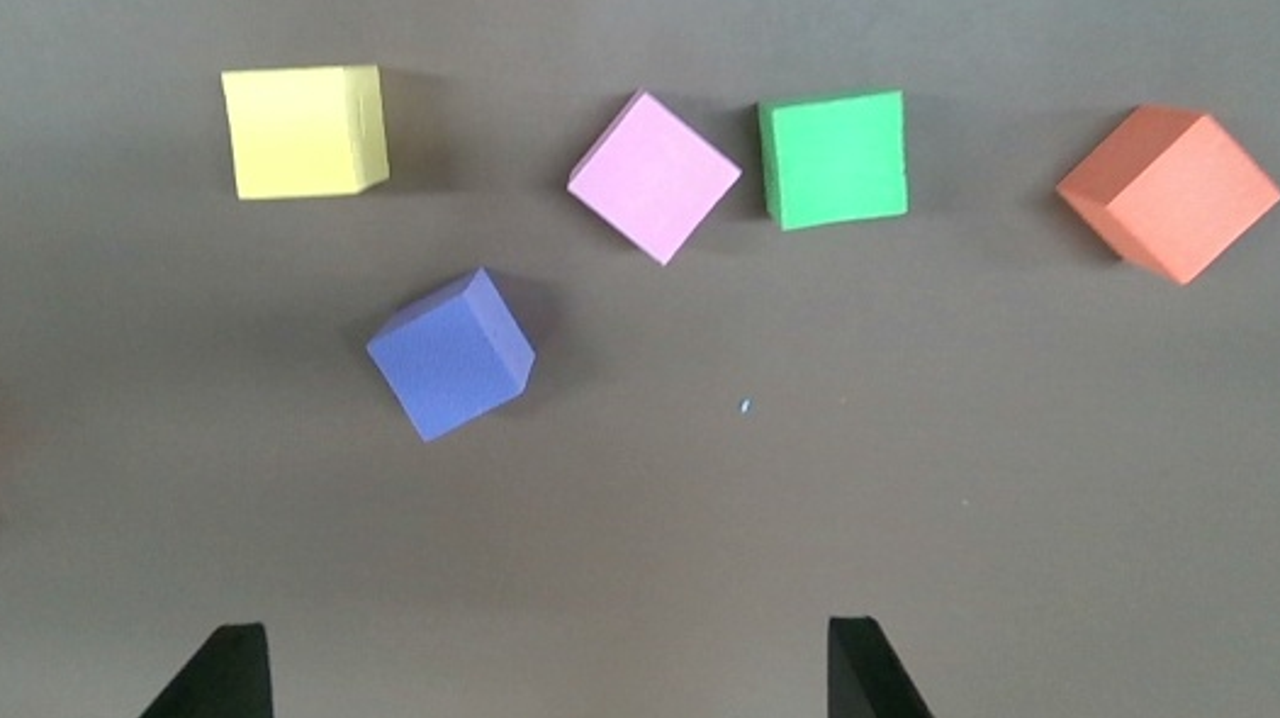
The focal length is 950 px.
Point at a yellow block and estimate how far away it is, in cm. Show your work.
Pixel: (305, 125)
Edge pixels: (232, 136), (383, 128)
Size in the image = √((383 - 232)² + (136 - 128)²) = 151 px
Real size ≈ 7.5 cm
Depth = focal length · real size / size in the image = 950 · 7.5 / 151 = 47.2 cm
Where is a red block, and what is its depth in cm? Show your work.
Pixel: (1171, 191)
Edge pixels: (1113, 131), (1224, 247)
Size in the image = √((1224 - 1113)² + (247 - 131)²) = 161 px
Real size ≈ 8.0 cm
Depth = focal length · real size / size in the image = 950 · 8.0 / 161 = 47.2 cm
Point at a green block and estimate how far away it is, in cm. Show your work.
Pixel: (835, 166)
Edge pixels: (766, 166), (904, 153)
Size in the image = √((904 - 766)² + (166 - 153)²) = 139 px
Real size ≈ 6.6 cm
Depth = focal length · real size / size in the image = 950 · 6.6 / 139 = 45.1 cm
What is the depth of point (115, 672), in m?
0.599
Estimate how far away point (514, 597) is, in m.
0.580
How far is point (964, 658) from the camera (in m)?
0.582
